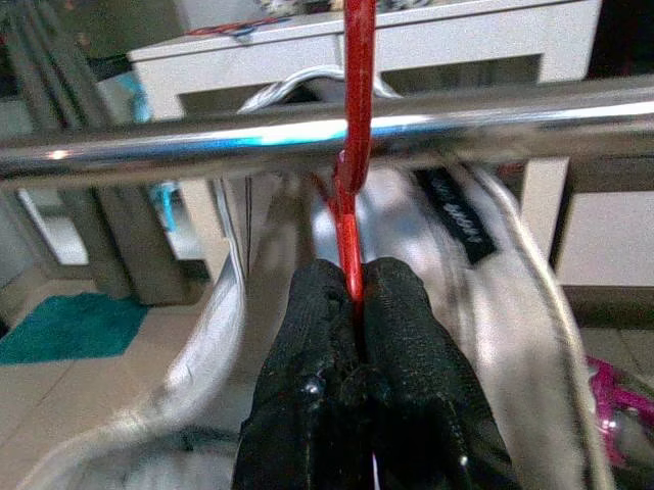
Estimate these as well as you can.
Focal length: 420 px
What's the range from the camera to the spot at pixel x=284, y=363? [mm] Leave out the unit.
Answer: 63
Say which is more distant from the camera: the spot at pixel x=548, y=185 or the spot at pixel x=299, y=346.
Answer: spot at pixel x=548, y=185
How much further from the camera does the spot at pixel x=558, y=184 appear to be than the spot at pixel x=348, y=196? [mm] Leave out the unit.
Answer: 586
